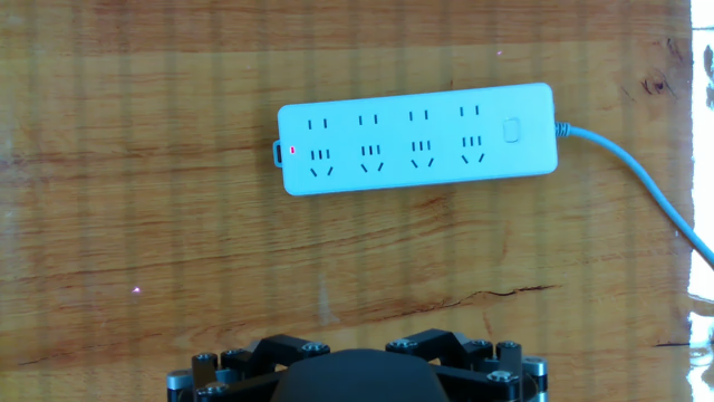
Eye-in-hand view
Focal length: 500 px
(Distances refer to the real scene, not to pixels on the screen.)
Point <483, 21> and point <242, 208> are 10.6 in apart.
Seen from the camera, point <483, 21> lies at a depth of 17.5 in.
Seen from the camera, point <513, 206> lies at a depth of 17.7 in.
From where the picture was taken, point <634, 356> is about 17.8 in away.
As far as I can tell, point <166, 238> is 17.5 in from the camera.
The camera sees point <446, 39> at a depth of 17.5 in.
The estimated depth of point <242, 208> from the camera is 17.5 in.
